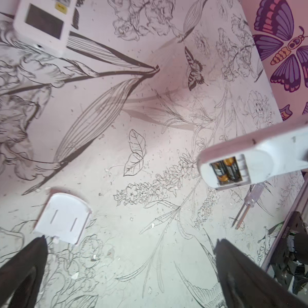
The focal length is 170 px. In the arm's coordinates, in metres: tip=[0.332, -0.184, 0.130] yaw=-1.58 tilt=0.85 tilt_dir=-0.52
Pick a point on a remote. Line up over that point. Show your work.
Remote: at (266, 154)
Spot straight below the gripper: (76, 223)
Error right in the picture ≈ 0.123 m
Error up in the picture ≈ 0.059 m
Picture right, in the arm's axes = (cos(yaw), sin(yaw)) = (cos(-1.58), sin(-1.58)) = (-0.009, -1.000)
Picture up, in the arm's axes = (-sin(yaw), cos(yaw)) = (1.000, -0.009)
Move = error right * picture right + error up * picture up = 0.123 * (-0.009, -1.000) + 0.059 * (1.000, -0.009) = (0.058, -0.124) m
Goal = tip + move = (0.332, -0.184) + (0.058, -0.124) = (0.390, -0.308) m
Length of the move = sqrt(0.058^2 + (-0.124)^2) = 0.137 m
Lined up before moving (within 0.02 m)? 0.137 >= 0.02, so no
